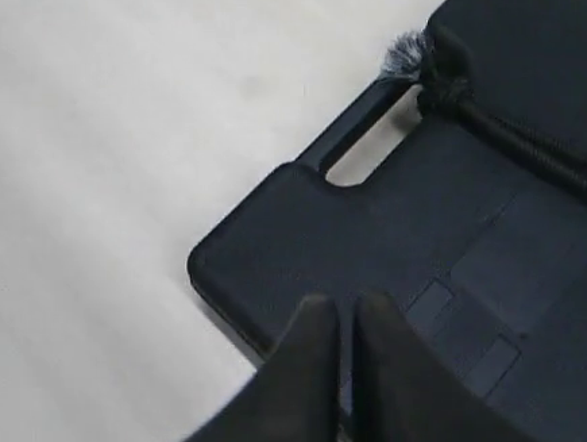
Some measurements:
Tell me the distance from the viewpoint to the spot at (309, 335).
roughly 0.098 m
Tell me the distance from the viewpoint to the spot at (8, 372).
roughly 0.373 m
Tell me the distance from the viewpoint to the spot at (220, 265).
roughly 0.336 m
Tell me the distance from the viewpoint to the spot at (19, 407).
roughly 0.367 m
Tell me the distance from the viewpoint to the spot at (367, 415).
roughly 0.094 m
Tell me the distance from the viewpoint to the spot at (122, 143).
roughly 0.419 m
